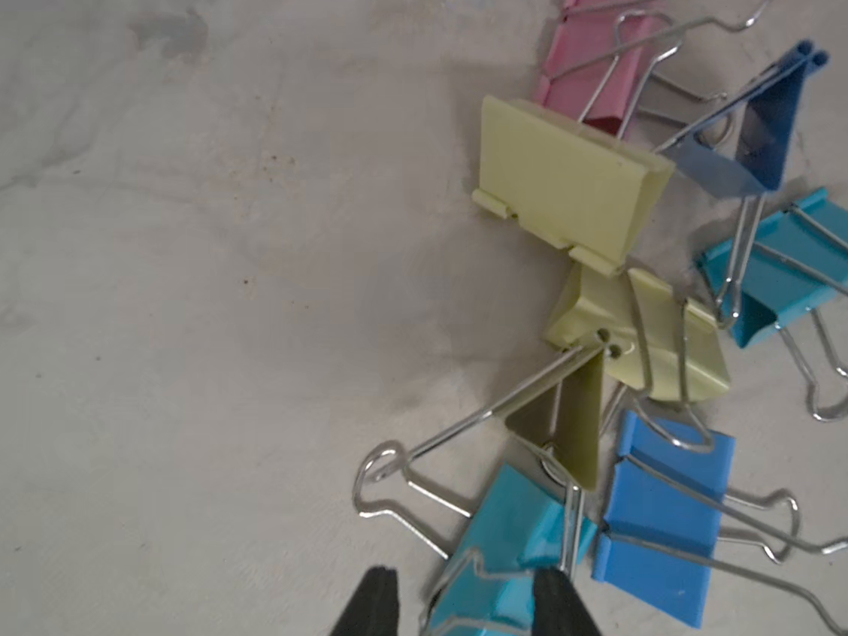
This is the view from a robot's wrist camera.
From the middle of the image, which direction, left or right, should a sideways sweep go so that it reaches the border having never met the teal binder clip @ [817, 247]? left
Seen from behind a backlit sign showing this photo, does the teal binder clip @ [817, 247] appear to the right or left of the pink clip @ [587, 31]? left
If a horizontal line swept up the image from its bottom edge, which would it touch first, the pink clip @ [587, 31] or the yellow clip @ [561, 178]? the yellow clip
